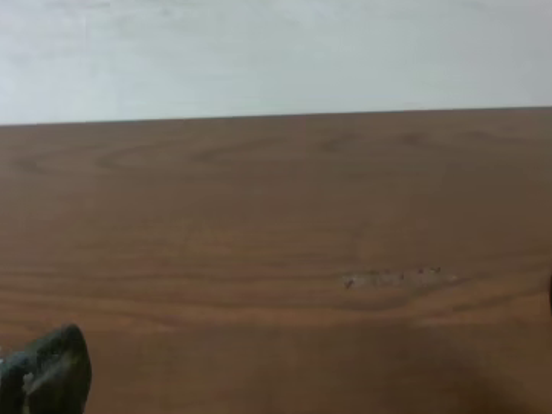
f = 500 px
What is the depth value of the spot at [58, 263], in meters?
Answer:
It's about 0.40 meters away.
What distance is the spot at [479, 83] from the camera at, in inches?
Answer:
Roughly 22 inches.
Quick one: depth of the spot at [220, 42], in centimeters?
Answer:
The camera is 57 centimeters from the spot at [220, 42].
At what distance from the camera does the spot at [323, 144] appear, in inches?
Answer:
Close to 21 inches.
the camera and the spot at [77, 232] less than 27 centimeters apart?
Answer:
nope
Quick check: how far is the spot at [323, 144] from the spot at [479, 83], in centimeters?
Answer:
It's about 21 centimeters.
